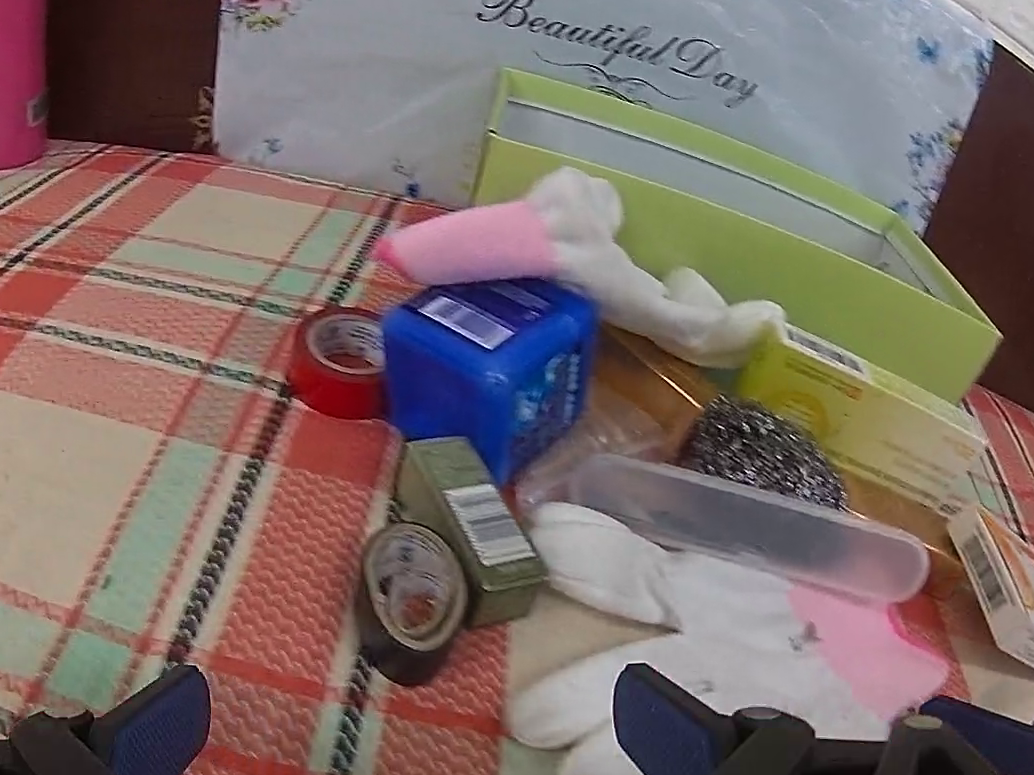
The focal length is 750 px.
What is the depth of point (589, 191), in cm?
23.4
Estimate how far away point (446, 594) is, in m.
0.205
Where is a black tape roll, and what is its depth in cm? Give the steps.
Location: (411, 594)
Endpoints: (400, 684), (420, 526)
Apparent size = √((420 − 400)² + (684 − 526)²) = 159 px
Physical size ≈ 4.7 cm
Depth = focal length × physical size / apparent size = 750 × 4.7 / 159 = 22.2 cm
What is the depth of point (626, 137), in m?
0.397
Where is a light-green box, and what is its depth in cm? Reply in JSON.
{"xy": [767, 229], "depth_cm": 27.5}
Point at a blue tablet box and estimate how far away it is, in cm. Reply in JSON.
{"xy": [489, 364], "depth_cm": 22.1}
